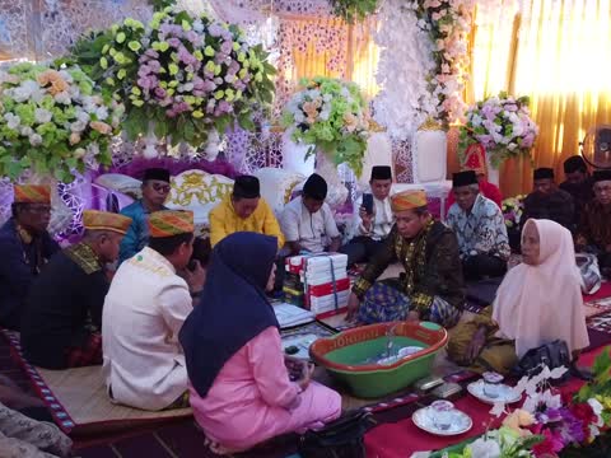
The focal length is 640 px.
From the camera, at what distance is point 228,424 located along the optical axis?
8.18ft

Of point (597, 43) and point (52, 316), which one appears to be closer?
point (52, 316)

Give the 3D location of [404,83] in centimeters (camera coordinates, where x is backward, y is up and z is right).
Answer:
(-774, 178, 121)

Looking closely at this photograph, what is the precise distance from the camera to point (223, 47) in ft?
15.0

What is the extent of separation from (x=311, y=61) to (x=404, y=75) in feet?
5.43

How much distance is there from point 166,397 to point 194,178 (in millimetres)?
2990

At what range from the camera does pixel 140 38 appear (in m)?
4.54

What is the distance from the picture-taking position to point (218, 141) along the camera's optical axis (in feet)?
17.3

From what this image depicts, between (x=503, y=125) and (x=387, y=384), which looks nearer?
(x=387, y=384)

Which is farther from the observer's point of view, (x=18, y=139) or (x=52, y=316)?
(x=18, y=139)

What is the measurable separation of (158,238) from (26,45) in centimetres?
316

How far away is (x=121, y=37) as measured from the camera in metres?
4.48

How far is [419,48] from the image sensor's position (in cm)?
784

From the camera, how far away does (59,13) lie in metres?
5.19

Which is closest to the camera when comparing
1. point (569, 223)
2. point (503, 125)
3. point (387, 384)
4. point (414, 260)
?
point (387, 384)

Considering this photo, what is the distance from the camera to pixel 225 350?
2.40m

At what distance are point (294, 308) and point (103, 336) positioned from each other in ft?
5.05

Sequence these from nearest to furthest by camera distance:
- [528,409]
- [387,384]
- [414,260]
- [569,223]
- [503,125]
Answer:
[528,409] < [387,384] < [414,260] < [569,223] < [503,125]

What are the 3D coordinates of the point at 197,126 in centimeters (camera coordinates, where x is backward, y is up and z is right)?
(-495, 79, -83)

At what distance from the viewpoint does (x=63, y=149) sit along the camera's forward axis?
4154mm

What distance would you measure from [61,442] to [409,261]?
7.38 feet

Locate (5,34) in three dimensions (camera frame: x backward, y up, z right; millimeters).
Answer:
(-5115, 1524, -2348)

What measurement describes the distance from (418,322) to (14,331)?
2.50 meters
